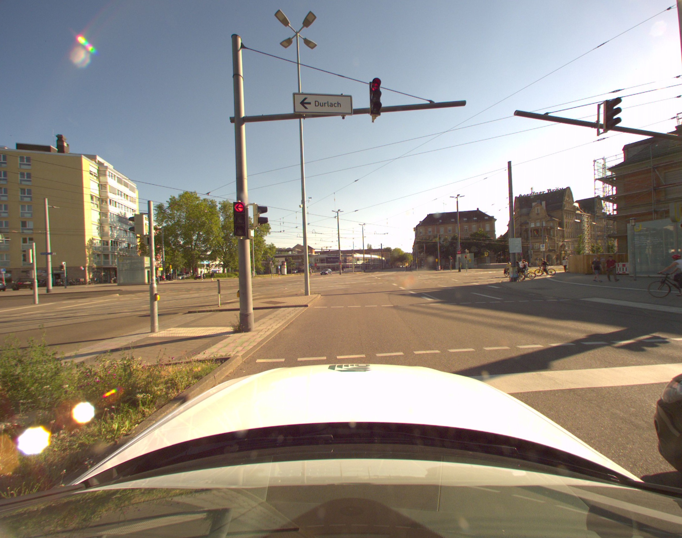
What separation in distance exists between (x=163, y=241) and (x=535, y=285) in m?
65.6

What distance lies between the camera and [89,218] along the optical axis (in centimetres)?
4666

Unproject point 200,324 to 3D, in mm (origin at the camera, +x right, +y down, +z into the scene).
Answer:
(-4326, 1677, 7621)

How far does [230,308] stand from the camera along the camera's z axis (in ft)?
33.1

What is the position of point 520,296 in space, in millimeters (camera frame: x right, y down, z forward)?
(8785, 1465, 12822)

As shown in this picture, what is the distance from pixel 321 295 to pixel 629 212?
3206cm

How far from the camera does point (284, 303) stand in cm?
1069

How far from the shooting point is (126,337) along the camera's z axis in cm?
642

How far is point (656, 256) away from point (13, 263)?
8137 centimetres

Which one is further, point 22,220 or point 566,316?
point 22,220

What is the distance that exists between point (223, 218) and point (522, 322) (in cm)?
7559

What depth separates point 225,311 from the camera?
32.0ft

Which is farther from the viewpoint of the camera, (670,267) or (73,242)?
(73,242)

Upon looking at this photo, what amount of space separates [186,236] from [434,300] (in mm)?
58220

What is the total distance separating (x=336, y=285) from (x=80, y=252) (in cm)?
5121

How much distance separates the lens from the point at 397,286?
65.5 ft

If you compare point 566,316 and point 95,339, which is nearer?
point 95,339

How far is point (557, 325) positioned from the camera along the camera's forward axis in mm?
6493

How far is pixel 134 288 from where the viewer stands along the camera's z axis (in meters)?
30.4

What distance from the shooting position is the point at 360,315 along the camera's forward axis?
27.6 ft

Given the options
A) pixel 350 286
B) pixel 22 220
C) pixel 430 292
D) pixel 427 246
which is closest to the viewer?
pixel 430 292

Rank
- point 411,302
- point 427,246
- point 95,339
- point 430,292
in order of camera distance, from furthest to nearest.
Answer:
1. point 427,246
2. point 430,292
3. point 411,302
4. point 95,339

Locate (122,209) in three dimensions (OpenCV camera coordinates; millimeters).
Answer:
(-48327, -12397, 55248)
